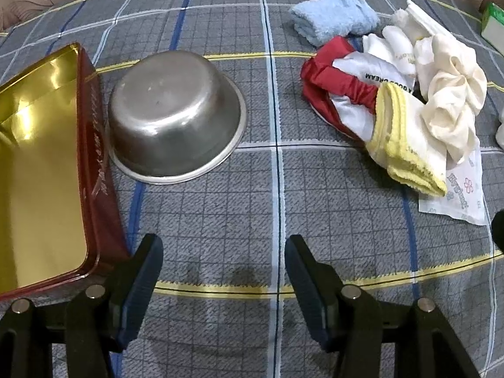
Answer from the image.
- If the image were mistakenly rotated a full 360 degrees, which side of centre would the upturned steel bowl at 175,119 land on, right or left?
[1] right [2] left
- [2] left
- If the camera panned right, would the upturned steel bowl at 175,119's distance from the centre of the view grow?
[1] no [2] yes
- [2] yes
